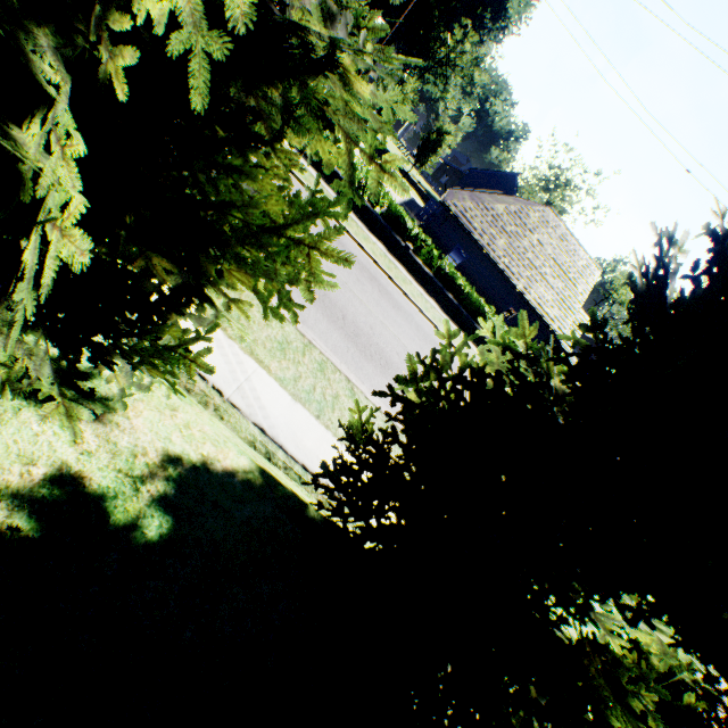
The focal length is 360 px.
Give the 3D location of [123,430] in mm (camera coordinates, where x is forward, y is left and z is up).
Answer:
(3693, 2441, -675)

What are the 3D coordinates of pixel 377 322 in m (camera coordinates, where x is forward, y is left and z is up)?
(12.55, -0.45, 1.43)

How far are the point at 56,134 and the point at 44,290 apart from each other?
0.74 meters

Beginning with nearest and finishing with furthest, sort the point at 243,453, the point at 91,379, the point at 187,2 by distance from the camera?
the point at 187,2, the point at 91,379, the point at 243,453

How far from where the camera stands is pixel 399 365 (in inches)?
464

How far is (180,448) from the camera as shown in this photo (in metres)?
3.96

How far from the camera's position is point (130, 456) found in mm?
3559

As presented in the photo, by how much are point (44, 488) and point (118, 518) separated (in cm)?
61

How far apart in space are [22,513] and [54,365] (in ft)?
4.11

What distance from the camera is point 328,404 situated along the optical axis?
7.75 m

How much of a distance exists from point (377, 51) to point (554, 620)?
4.69m

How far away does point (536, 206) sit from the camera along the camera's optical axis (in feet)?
79.4

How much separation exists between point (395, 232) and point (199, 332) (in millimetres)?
18388

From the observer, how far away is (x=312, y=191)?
14.0ft

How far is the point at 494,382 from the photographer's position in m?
3.62

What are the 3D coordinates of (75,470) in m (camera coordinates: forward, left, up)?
(3.19, 2.53, -0.93)

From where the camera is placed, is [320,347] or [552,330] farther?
[552,330]

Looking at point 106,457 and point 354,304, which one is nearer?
point 106,457

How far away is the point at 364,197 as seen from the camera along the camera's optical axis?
65.8 ft

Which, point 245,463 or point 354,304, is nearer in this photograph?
point 245,463

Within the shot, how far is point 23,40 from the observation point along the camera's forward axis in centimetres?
140

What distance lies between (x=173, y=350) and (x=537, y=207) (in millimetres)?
26127

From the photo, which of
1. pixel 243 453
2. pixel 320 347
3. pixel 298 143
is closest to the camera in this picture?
pixel 298 143
